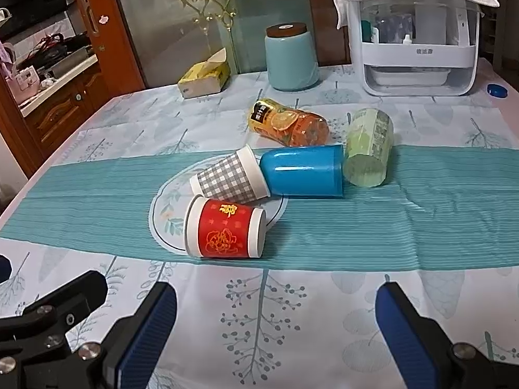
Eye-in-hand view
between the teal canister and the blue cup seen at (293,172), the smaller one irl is the blue cup.
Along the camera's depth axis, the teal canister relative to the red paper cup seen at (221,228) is farther.
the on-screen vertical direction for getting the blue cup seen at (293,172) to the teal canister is up
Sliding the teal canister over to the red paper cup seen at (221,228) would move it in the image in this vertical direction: down.
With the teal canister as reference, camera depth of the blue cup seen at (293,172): closer.
